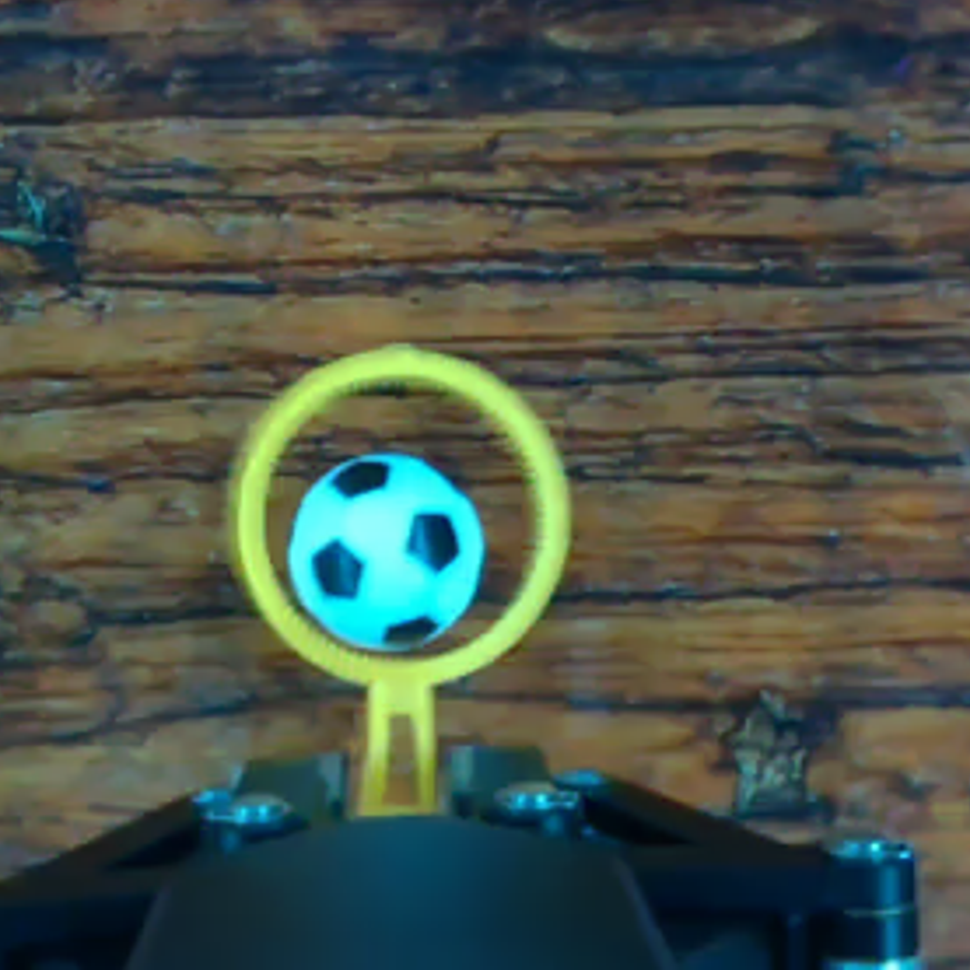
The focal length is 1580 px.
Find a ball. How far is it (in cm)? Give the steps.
Pixel: (386, 551)
Edges: (315, 483), (453, 621)
Size in the image = sqrt((453 - 315)^2 + (621 - 483)^2) = 195 px
Real size: about 3.5 cm
Distance = focal length * real size / size in the image = 1580 * 3.5 / 195 = 28.4 cm
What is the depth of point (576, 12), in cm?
31.0
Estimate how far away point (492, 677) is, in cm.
30.8
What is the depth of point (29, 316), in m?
0.308
